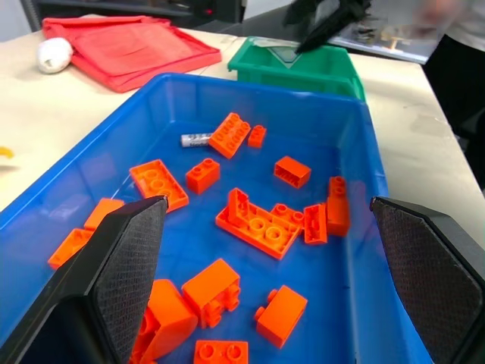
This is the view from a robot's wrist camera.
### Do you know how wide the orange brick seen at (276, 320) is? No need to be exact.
2 centimeters.

